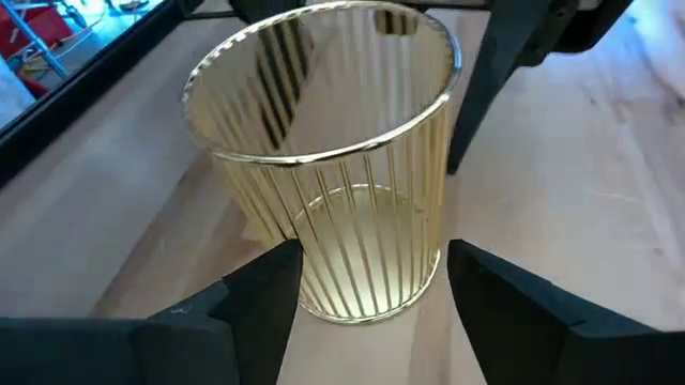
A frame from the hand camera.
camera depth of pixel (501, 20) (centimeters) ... 13.3
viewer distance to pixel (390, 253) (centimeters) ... 12.3
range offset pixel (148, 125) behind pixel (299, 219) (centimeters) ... 18.7
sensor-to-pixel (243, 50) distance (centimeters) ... 12.7
